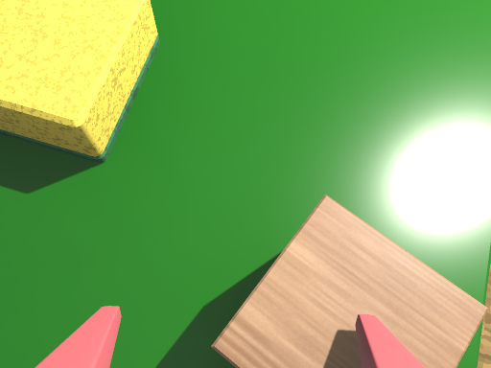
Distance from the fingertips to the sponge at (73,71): 11.9cm.
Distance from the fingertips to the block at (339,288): 3.1cm.
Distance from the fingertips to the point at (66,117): 10.3cm.
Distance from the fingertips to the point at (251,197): 8.3cm.
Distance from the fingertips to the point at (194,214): 8.0cm.
